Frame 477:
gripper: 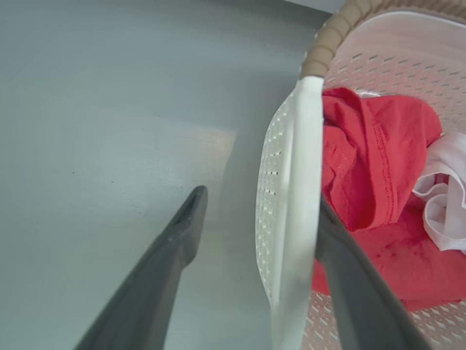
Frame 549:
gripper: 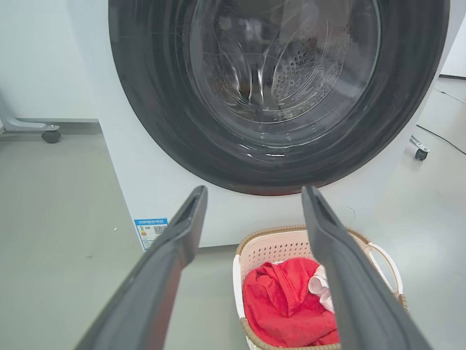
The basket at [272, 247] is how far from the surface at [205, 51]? Looks like 37.6 cm.
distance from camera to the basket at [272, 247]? Somewhere near 48.3 cm.
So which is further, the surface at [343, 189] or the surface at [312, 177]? The surface at [343, 189] is deeper.
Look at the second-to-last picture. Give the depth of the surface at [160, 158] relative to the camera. Close to 20.2 cm.
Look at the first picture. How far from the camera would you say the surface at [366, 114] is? Roughly 15.1 cm from the viewpoint.
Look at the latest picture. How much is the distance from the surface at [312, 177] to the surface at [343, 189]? Straight line: 13.2 cm.
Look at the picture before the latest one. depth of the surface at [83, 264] Its depth is about 19.2 cm.
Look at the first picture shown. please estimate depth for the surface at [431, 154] Depth: 17.7 cm.
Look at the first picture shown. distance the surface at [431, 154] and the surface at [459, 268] They're about 9.3 cm apart.
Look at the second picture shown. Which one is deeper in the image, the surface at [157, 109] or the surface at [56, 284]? I think the surface at [56, 284].
